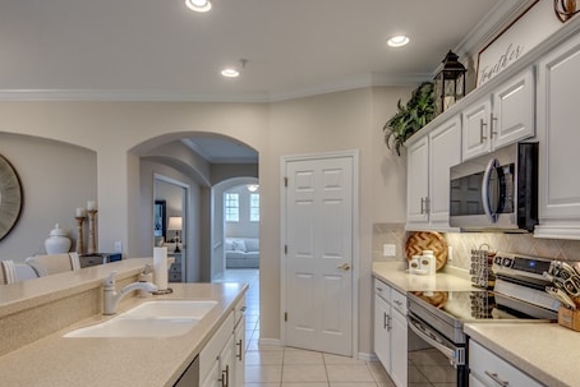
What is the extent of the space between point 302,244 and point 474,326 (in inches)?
96.6

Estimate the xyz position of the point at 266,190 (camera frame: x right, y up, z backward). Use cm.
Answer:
(-26, 2, -413)

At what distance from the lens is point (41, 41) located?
3142 mm

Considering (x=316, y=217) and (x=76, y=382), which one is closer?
(x=76, y=382)

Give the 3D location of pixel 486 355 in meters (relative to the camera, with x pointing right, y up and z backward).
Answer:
(0.81, -0.67, -1.45)

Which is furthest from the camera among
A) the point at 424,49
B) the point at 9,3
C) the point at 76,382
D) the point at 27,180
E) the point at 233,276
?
the point at 233,276

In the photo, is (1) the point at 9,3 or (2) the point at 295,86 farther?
(2) the point at 295,86

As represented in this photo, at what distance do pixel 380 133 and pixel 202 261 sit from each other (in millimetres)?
5506

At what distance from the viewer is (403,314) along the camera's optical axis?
8.34 feet

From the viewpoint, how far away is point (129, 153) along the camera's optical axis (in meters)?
4.31

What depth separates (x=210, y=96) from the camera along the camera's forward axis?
4221 mm

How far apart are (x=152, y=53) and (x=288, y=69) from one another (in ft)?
3.87

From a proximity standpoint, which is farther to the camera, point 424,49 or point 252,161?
point 252,161

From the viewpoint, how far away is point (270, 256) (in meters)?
4.07

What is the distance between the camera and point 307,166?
395cm

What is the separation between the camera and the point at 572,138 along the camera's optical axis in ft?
4.66

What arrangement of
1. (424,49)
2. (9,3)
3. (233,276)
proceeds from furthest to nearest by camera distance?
1. (233,276)
2. (424,49)
3. (9,3)

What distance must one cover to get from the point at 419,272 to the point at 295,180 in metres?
1.60

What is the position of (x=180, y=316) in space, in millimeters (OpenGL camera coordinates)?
(-622, -705, -2089)

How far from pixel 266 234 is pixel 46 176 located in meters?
2.91

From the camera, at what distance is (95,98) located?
4.28m

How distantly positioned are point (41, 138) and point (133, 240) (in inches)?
62.8

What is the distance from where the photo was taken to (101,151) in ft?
14.0
